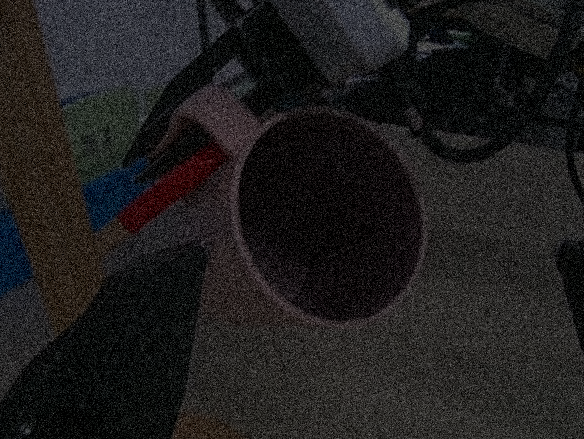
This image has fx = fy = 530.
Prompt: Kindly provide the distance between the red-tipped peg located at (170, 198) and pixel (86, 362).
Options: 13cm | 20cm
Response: 13cm

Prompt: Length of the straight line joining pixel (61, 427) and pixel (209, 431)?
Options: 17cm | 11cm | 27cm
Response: 27cm

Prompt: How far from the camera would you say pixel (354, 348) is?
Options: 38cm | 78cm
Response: 38cm

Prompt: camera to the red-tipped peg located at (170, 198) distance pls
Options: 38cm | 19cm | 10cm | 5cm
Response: 19cm

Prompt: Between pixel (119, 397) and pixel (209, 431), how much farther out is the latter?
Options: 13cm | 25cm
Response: 25cm

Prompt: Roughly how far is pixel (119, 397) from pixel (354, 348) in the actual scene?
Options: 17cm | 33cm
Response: 33cm

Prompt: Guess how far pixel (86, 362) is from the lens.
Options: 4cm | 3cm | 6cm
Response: 6cm

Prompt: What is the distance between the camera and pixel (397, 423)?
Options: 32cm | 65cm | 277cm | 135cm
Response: 32cm

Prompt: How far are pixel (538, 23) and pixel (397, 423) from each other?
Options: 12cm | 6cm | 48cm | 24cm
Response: 24cm

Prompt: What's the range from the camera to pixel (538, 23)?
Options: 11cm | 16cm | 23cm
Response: 23cm

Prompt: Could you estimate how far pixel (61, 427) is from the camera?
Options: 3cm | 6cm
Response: 6cm

